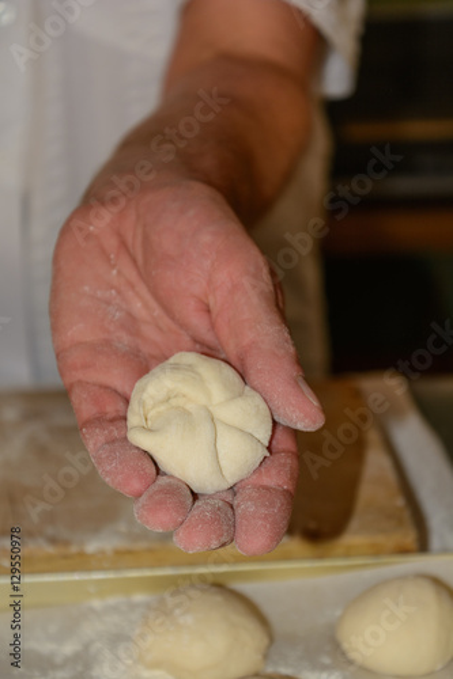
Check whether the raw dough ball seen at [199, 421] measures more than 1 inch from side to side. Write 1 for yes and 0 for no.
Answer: 1
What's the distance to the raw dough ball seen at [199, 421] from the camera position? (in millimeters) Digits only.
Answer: 520
